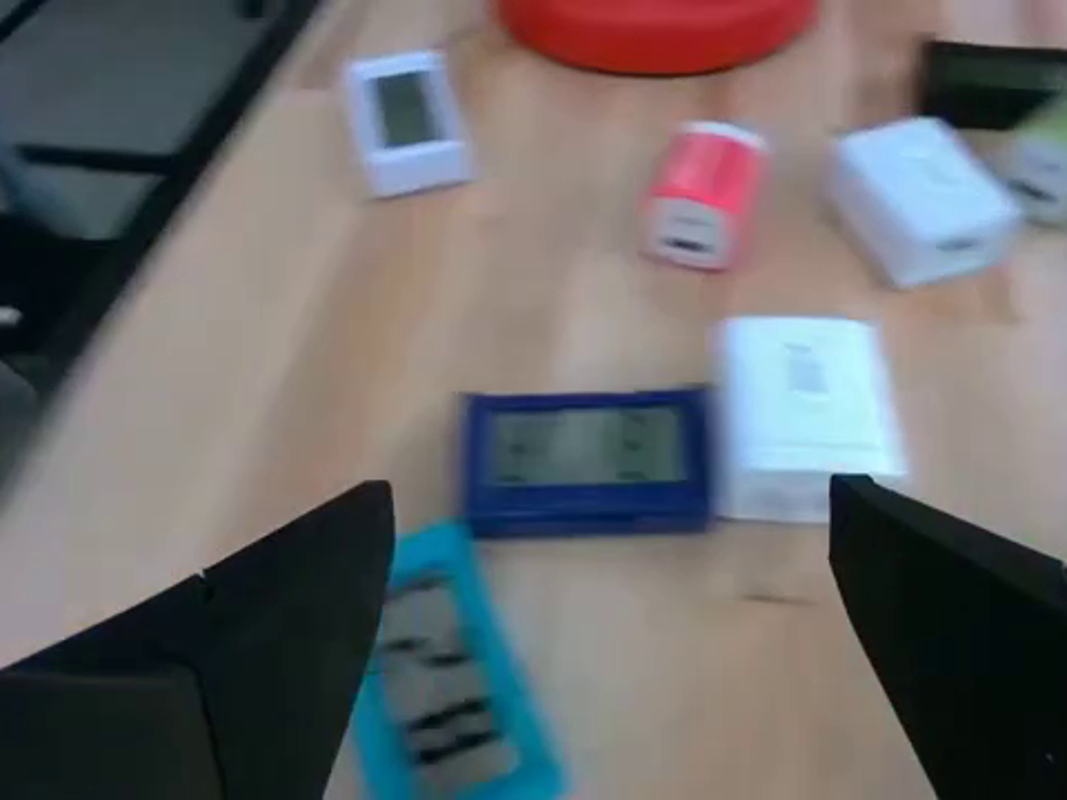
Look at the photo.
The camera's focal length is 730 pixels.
[request] Which way should the camera turn, right or left, for the pink-red cube at (703, 194) to leave the frame before whatever is at the centre of the current view does?
[reply] left
[request] To tow the white cube at (921, 201) toward the nearer side edge of the picture, do you pull it right?
[reply] yes
[request] If the image were flipped top to bottom before planning, on which side, left or right, would the white cube at (921, 201) appear?
[reply] right
